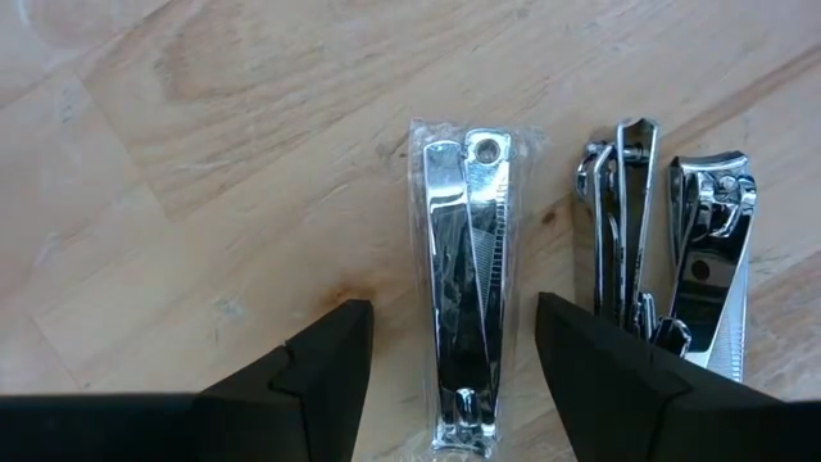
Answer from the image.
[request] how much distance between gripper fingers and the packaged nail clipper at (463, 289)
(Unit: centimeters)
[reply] 1.6 centimeters
